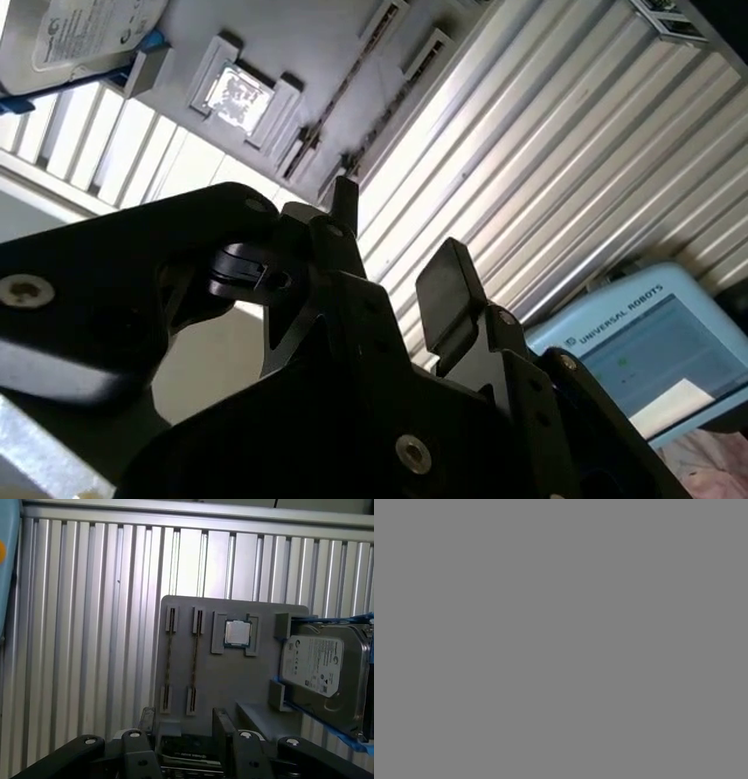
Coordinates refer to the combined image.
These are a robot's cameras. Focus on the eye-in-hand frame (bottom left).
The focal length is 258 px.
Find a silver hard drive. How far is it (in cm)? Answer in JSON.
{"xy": [323, 664], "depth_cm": 26.4}
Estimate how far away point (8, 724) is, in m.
0.369
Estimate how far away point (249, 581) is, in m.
0.361
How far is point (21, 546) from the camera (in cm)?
35.9
